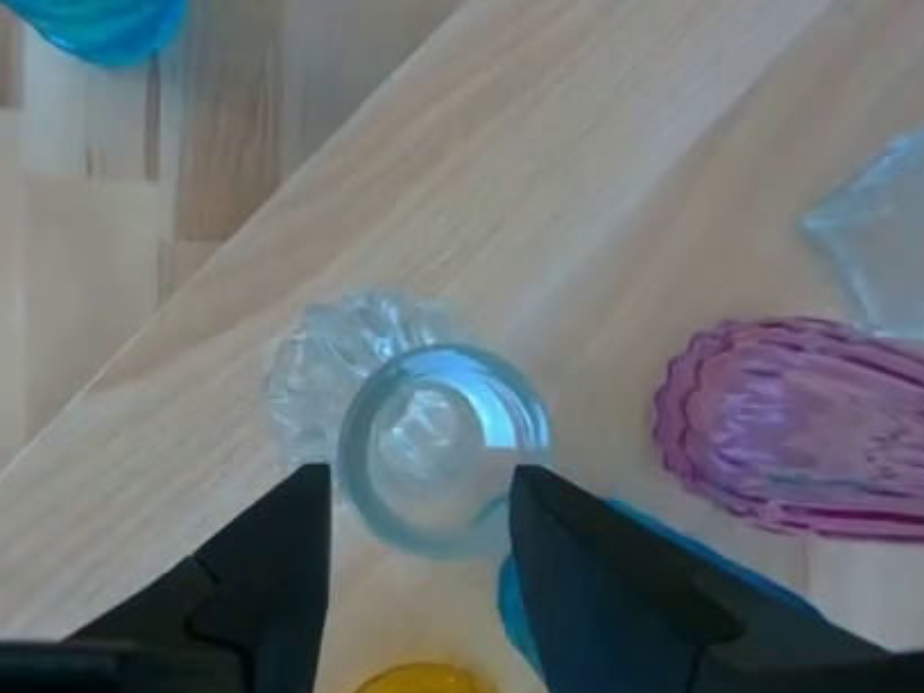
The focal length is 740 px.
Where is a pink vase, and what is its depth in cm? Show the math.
Position in the image: (825, 431)
Endpoints: (865, 537), (877, 340)
Apparent span = sqrt((877 - 865)^2 + (537 - 340)^2) = 197 px
Physical span ≈ 5.5 cm
Distance = focal length * physical span / apparent span = 740 * 5.5 / 197 = 20.7 cm
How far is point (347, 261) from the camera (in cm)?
23.4
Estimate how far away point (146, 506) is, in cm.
23.0
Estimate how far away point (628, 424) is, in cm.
25.3
